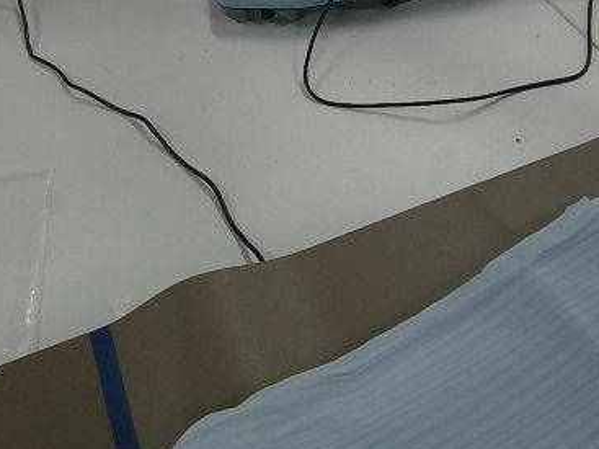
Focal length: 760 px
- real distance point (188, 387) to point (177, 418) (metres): 0.014
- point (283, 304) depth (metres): 0.359
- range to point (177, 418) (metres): 0.333
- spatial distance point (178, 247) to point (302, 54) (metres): 0.212
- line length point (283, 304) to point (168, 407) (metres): 0.069
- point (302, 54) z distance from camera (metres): 0.636
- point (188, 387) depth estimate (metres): 0.340
